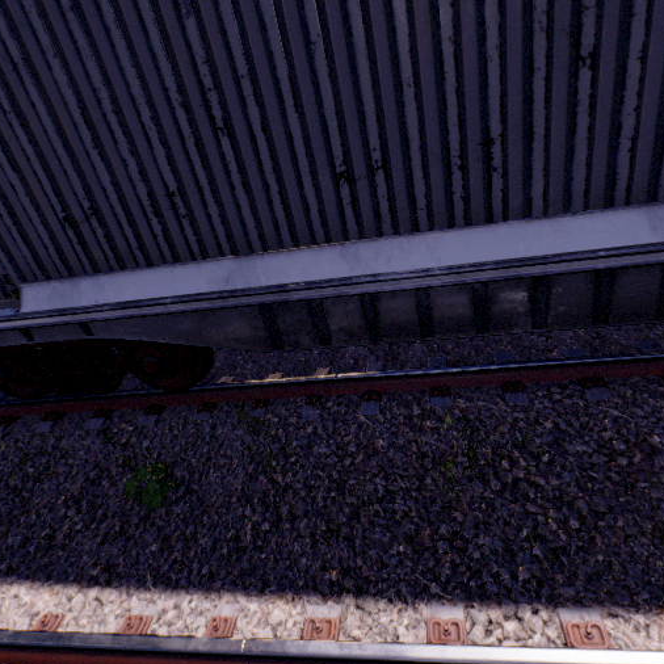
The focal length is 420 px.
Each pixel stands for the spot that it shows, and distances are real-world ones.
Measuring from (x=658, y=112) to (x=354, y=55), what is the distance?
2032 millimetres

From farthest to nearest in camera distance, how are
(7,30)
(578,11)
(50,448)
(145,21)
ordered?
(50,448) > (7,30) > (145,21) > (578,11)

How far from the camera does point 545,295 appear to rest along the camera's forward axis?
10.5 feet

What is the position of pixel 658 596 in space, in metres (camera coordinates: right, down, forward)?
(1.83, 1.47, 2.34)

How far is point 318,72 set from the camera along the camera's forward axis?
278cm

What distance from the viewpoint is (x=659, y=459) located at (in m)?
3.09

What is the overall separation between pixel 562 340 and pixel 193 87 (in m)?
4.24

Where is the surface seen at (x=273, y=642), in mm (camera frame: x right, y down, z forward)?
(-307, 1680, 2431)

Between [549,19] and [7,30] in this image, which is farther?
[7,30]

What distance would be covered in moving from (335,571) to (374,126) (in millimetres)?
3072

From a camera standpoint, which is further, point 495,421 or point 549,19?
point 495,421

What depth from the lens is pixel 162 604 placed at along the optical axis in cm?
299

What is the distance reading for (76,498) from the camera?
165 inches

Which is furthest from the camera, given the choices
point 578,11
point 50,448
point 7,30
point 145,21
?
point 50,448

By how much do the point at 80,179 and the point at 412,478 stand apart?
12.2 feet

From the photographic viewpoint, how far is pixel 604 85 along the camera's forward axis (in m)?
2.52

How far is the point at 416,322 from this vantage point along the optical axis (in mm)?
3584

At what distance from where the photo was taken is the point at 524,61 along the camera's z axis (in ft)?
8.31

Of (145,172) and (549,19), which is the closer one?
(549,19)

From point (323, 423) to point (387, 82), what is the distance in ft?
9.85

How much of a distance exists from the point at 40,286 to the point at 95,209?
3.53ft

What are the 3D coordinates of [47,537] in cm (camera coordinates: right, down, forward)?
(-234, 169, 377)

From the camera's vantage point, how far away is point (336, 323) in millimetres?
3743
